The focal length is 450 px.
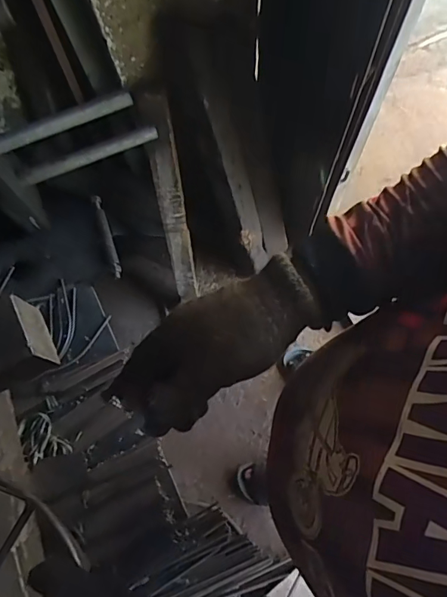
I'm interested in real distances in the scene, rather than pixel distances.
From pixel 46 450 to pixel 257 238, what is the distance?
727 millimetres

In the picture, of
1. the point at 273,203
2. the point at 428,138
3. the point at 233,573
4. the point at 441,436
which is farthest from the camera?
the point at 428,138

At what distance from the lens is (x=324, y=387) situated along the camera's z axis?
1.010 ft

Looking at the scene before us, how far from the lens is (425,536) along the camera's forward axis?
20.0 centimetres

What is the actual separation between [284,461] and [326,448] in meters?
0.06

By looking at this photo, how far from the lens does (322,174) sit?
1143 millimetres

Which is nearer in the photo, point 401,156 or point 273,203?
point 273,203

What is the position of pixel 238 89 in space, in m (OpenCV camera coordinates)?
(0.031, -0.442, 0.948)

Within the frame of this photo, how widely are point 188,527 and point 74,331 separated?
44.5cm

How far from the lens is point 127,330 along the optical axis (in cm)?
127.9

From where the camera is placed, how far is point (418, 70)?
1.63m

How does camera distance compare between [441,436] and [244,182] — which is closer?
[441,436]

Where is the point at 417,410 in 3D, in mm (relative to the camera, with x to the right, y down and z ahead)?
(107, 62, 247)

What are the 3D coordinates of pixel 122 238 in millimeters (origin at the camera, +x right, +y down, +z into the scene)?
(-273, -162, 1211)

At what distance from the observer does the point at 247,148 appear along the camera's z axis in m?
1.09

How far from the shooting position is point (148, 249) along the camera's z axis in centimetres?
128.1

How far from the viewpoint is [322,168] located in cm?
112.7

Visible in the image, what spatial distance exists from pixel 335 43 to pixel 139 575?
0.97 m

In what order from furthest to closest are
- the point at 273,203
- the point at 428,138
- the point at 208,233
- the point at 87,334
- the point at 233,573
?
the point at 428,138, the point at 208,233, the point at 273,203, the point at 87,334, the point at 233,573

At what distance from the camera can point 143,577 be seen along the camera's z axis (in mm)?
769

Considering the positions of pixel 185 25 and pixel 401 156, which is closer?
pixel 185 25

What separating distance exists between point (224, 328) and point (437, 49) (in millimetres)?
1812

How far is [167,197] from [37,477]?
643 mm
